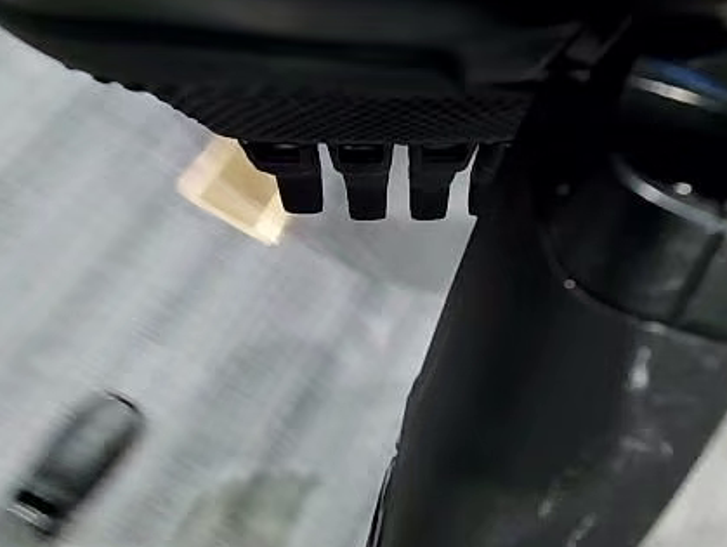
Compute the norm of the vector from the point at (391, 290) to the point at (309, 257). (in inches) Digits only. Answer: 4.2
How far away from the viewer does the point at (307, 245) sit? (in inches) Digits only. Answer: 25.5
Measure the straight-line distance from the point at (54, 490) to the point at (183, 313). (in inches) Digits only. Answer: 8.1
